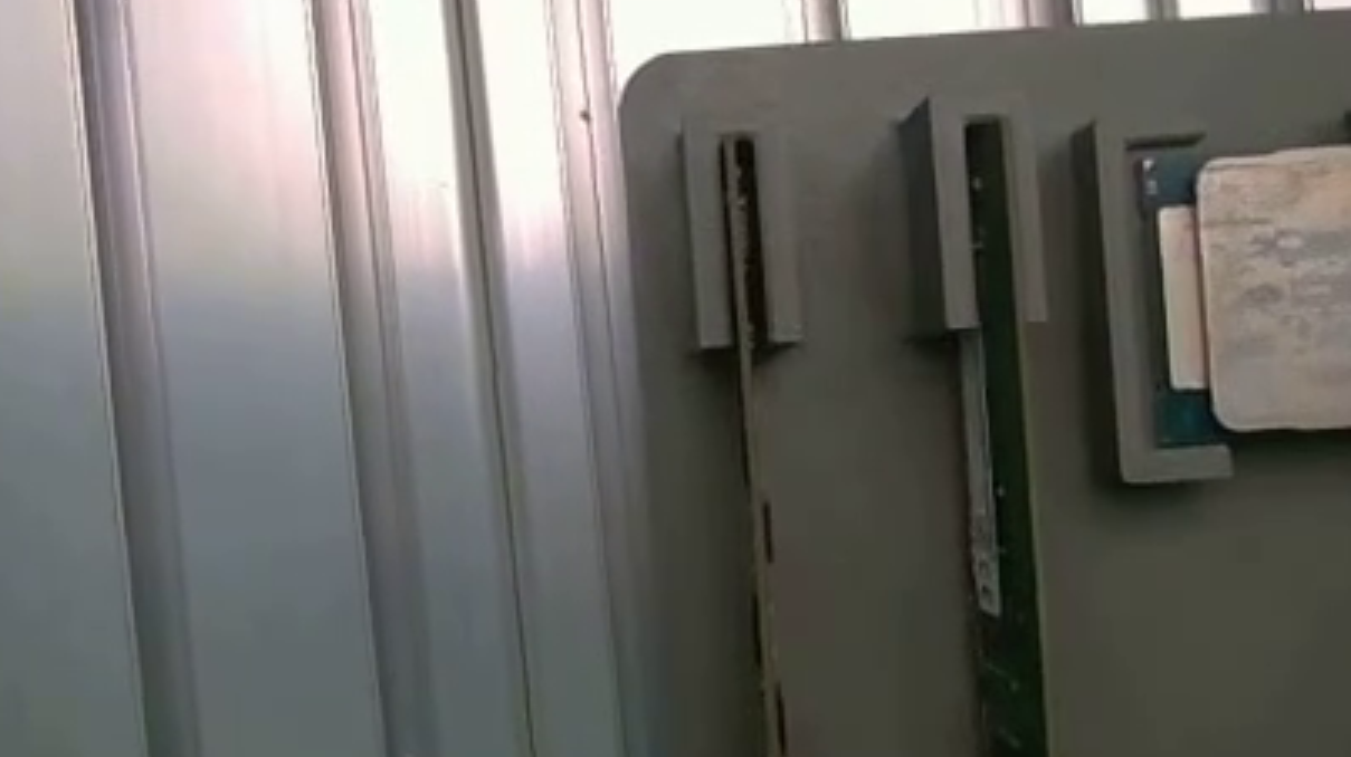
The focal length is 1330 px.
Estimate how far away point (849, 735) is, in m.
0.214
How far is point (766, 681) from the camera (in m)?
0.205
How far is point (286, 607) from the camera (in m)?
0.220
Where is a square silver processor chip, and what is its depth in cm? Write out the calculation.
Pixel: (1339, 323)
Endpoints: (1327, 150), (1347, 428)
Size in pixels = √((1347 − 1327)² + (428 − 150)²) = 279 px
Actual size ≈ 4.3 cm
Distance = focal length × actual size / size in pixels = 1330 × 4.3 / 279 = 20.5 cm
